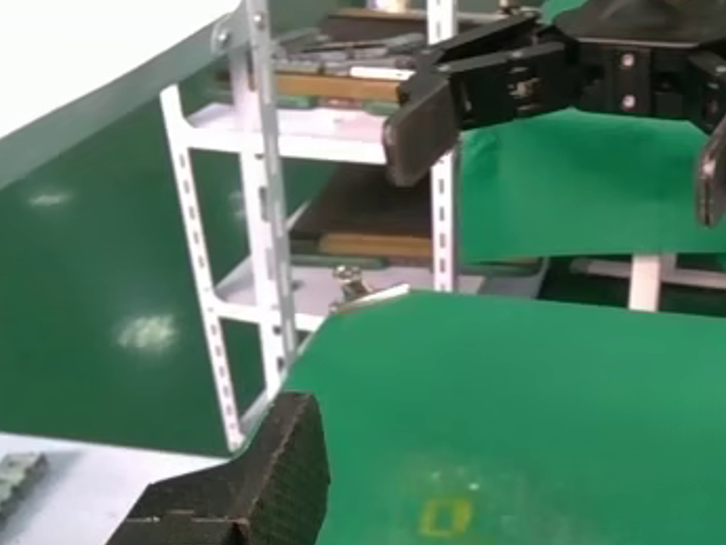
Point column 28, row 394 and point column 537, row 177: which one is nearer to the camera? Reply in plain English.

Pretty sure it's point column 537, row 177.

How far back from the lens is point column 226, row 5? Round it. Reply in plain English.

Looks like 61 centimeters.

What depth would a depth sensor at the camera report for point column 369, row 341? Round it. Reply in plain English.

Close to 76 centimeters.

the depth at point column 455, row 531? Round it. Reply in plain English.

About 56 centimeters from the camera.

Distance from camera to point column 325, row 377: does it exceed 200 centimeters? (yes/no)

no

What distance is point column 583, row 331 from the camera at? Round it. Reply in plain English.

76 centimeters.

